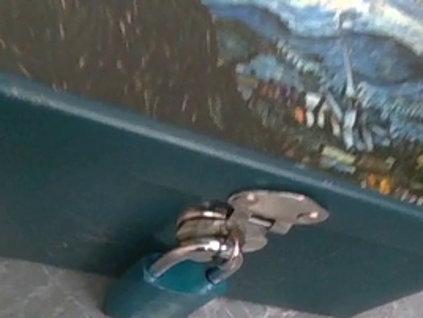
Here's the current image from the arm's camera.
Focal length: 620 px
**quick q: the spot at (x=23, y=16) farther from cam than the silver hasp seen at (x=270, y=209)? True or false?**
false

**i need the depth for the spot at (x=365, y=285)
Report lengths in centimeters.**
approx. 18.0cm

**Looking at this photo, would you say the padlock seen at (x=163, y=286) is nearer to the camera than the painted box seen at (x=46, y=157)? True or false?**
false

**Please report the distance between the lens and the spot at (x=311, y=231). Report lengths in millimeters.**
approx. 145mm

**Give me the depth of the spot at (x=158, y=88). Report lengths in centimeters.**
approx. 11.0cm

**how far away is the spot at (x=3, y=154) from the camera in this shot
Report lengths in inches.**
approx. 4.4in

